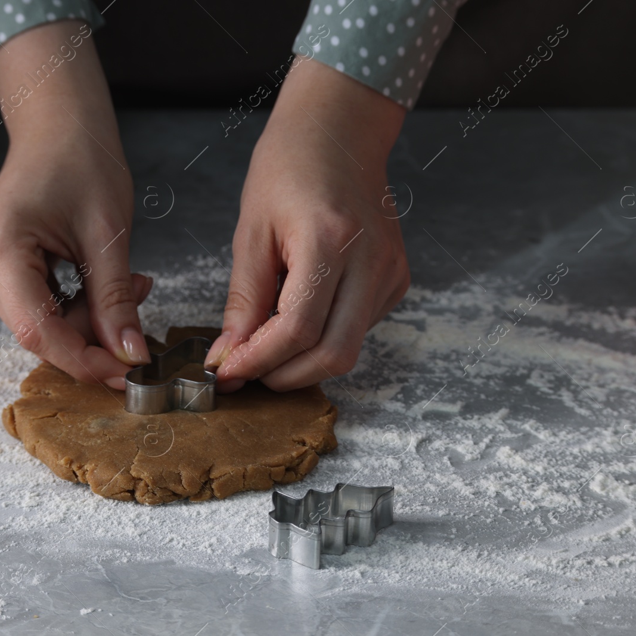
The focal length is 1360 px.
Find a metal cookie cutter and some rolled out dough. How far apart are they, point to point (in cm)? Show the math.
Metal cookie cutter: pixel (328, 521), depth ≈ 59.9 cm
Rolled out dough: pixel (170, 439), depth ≈ 65.5 cm
Offset across the image ≈ 8.0 cm
Depth offset = 65.5 - 59.9 = 5.6 cm
Distance = √(offset across the image² + depth offset²) = √(8.0² + 5.6²) = 9.8 cm
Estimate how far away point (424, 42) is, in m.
0.73
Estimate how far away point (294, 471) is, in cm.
64.7
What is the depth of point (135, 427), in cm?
66.6
